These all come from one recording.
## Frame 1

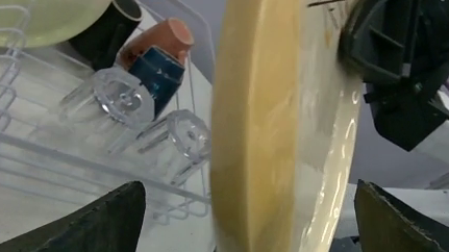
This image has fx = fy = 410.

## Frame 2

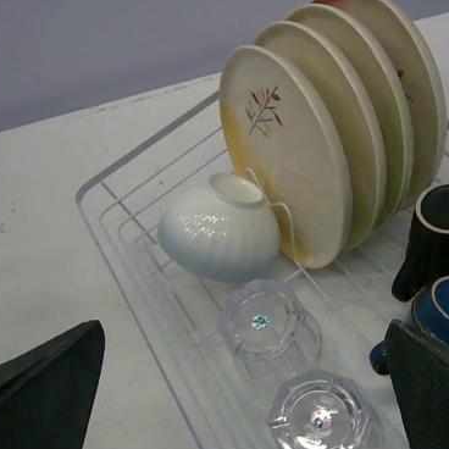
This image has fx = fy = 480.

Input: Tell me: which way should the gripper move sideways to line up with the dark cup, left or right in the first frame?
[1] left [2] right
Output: 1
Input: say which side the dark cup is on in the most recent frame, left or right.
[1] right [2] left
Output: 1
